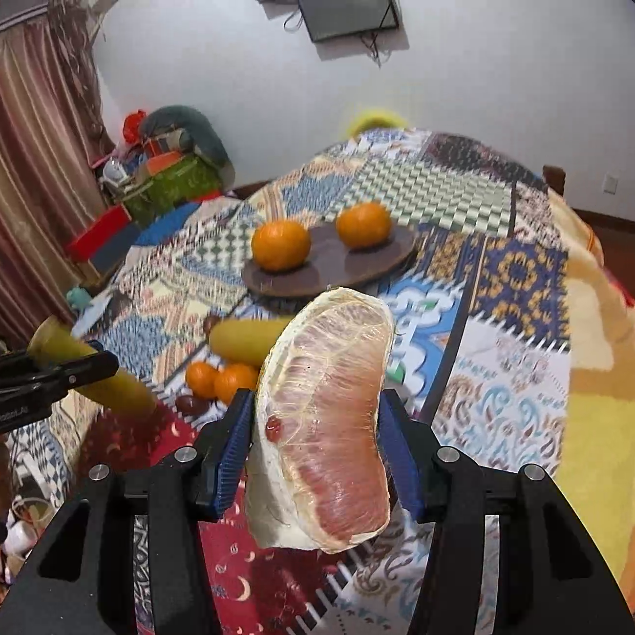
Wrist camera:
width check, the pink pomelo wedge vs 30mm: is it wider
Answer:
Yes.
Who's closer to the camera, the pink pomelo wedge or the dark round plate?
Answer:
The pink pomelo wedge is in front.
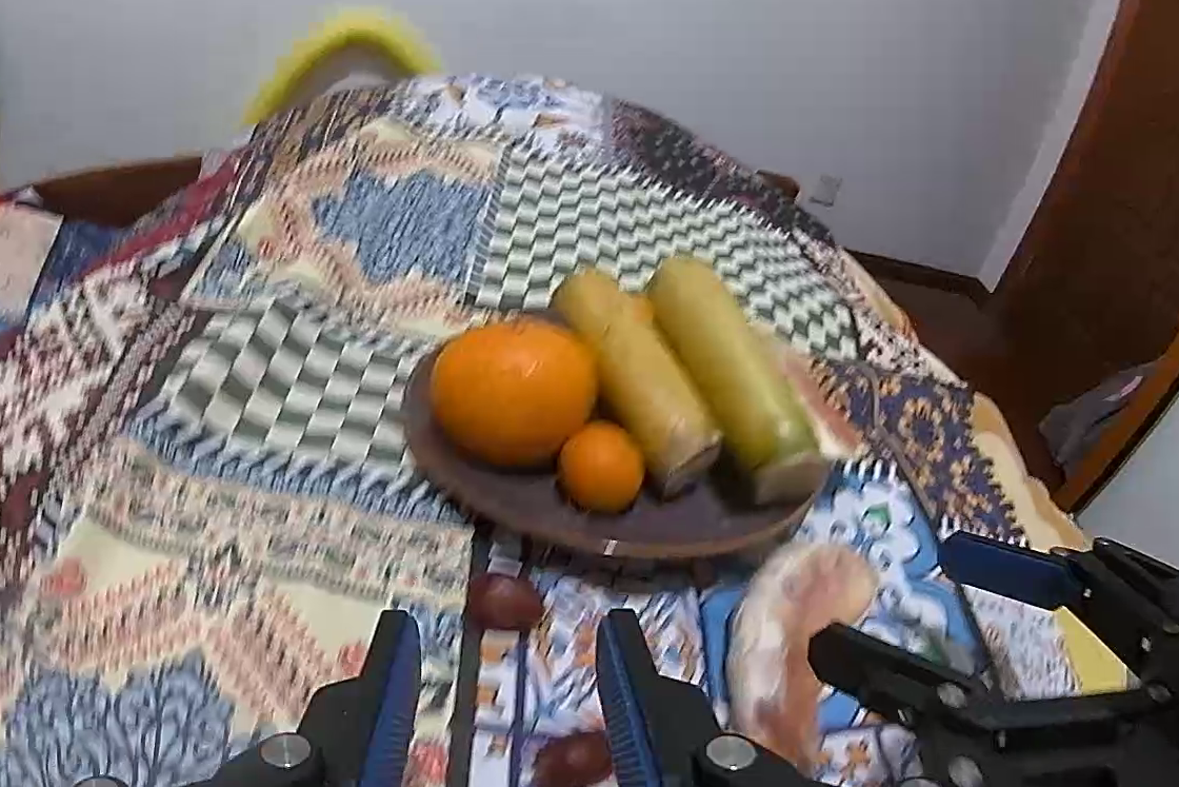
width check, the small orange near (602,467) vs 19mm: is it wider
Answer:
Yes.
